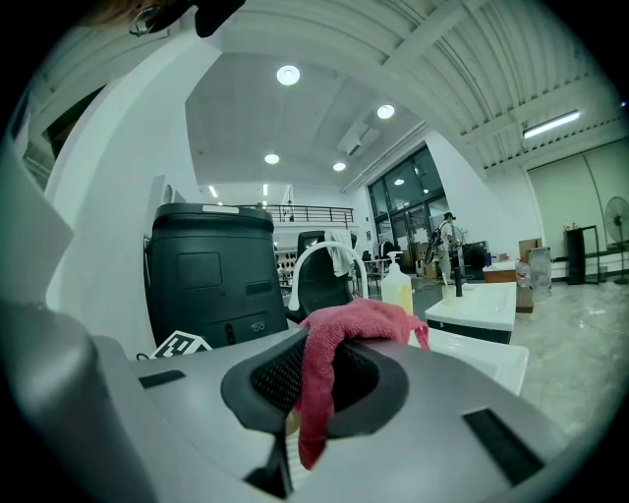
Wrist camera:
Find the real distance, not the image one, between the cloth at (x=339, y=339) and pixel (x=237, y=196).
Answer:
approximately 22.2ft
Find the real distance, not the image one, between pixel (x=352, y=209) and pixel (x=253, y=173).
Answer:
approximately 15.7ft
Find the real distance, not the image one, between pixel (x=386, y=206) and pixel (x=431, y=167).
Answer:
approximately 7.9ft
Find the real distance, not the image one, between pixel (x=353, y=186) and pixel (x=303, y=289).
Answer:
approximately 23.2ft
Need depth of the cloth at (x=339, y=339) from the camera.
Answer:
approximately 0.3ft
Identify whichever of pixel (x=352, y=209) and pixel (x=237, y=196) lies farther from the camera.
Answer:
pixel (x=352, y=209)
